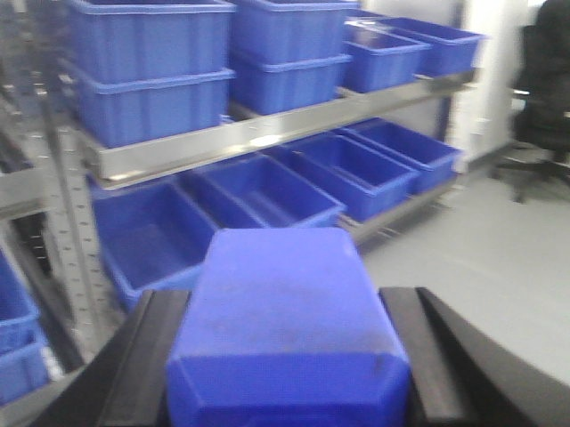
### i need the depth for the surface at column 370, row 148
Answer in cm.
about 226.5 cm

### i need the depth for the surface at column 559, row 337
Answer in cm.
about 191.2 cm

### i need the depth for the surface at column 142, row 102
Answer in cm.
about 92.5 cm

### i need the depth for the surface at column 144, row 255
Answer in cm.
about 160.6 cm

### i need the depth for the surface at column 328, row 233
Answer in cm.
about 12.6 cm

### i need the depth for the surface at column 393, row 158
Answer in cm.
about 223.9 cm

